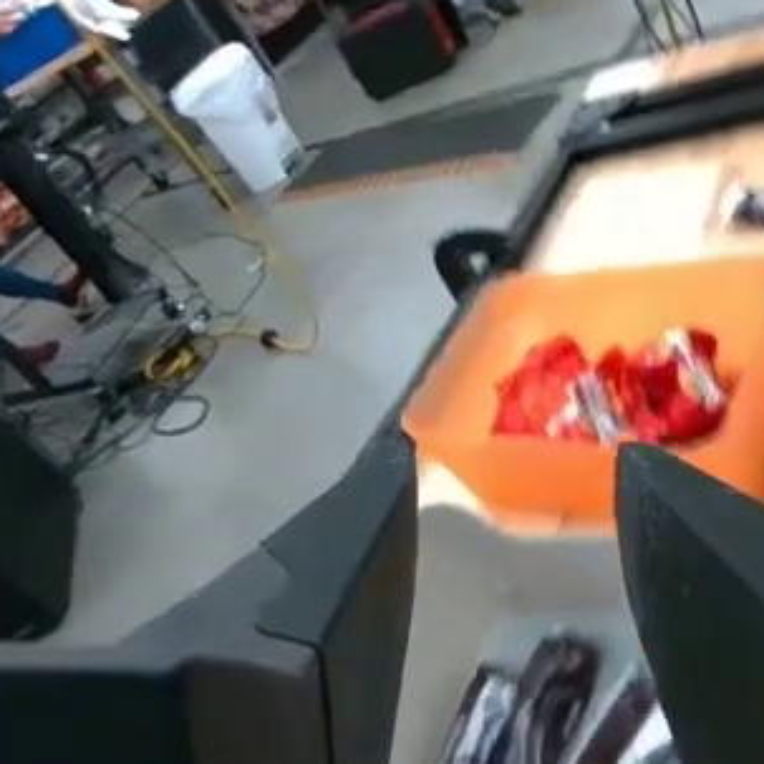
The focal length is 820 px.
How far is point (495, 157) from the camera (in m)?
3.142
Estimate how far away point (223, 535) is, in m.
2.161
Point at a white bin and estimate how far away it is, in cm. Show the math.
Position in the image: (225, 97)
Edges: (200, 66), (293, 168)
Span in the image = sqrt((293 - 200)^2 + (168 - 66)^2) = 138 px
Physical span: about 65.7 cm
Depth = focal length * physical span / span in the image = 820 * 65.7 / 138 = 390.4 cm
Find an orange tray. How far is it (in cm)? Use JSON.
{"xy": [533, 477], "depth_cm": 39.9}
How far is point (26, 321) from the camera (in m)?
3.904
